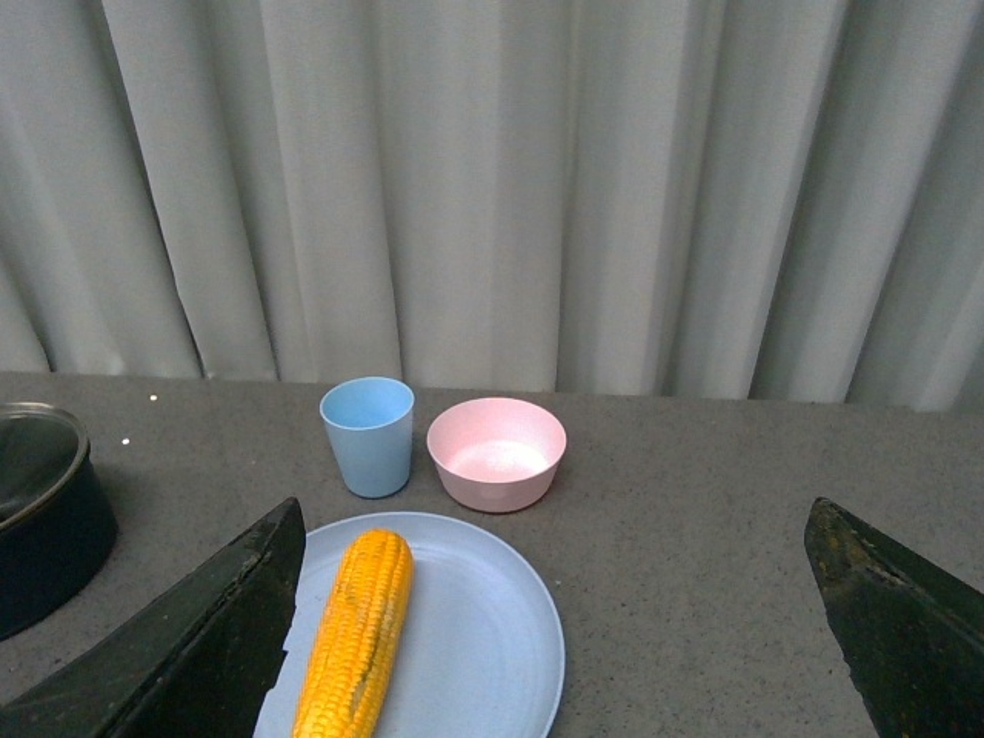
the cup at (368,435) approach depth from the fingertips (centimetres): 32.0
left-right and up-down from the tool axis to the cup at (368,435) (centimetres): 10.8 to the left, 21.4 down
